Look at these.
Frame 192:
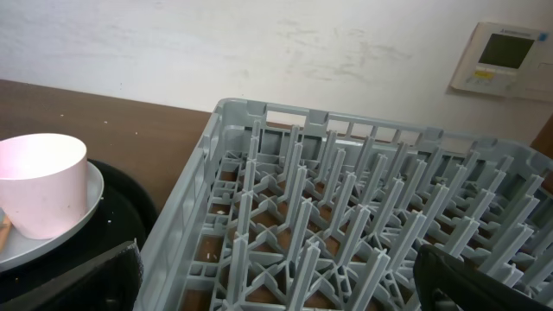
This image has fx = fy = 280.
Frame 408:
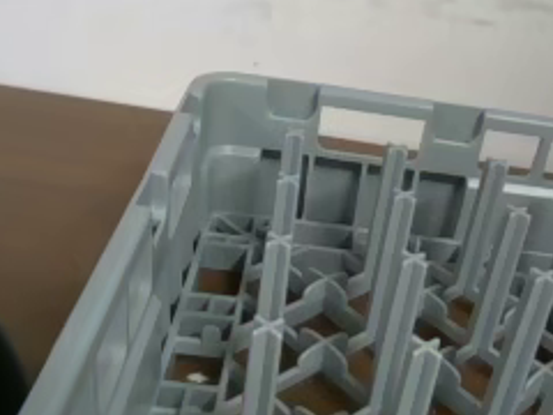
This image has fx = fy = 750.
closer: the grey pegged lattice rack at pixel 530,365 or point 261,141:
the grey pegged lattice rack at pixel 530,365
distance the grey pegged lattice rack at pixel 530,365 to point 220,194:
207 millimeters
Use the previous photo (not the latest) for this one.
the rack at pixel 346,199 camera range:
331 millimeters
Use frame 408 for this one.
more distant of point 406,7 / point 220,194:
point 406,7
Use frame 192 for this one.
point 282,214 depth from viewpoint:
352 millimeters
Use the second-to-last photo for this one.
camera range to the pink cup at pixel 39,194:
238 millimeters
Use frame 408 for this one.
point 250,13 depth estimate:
589 millimeters
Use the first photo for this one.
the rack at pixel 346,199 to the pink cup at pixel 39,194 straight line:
303 millimeters
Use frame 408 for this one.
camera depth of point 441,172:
438 millimeters
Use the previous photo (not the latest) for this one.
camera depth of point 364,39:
534 millimeters
